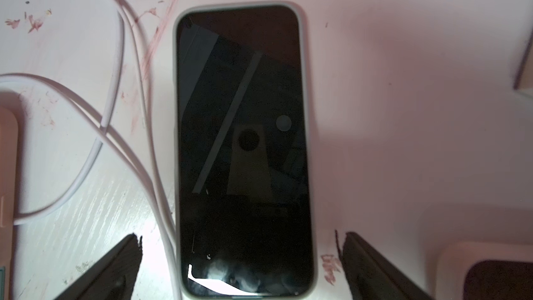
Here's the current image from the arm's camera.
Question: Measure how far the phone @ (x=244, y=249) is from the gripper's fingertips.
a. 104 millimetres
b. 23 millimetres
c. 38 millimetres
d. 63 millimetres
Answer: b.

